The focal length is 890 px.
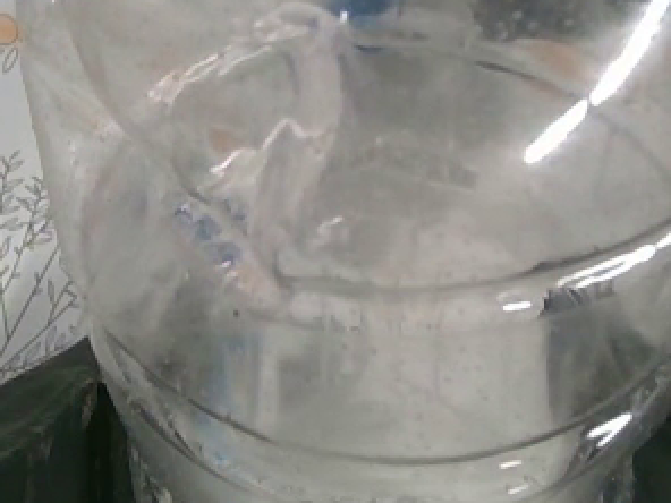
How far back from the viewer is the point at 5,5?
0.339m

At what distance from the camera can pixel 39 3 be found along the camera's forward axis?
33.1 centimetres

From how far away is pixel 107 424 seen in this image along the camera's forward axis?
97 millimetres

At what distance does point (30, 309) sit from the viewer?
319 mm

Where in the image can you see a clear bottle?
(400, 98)
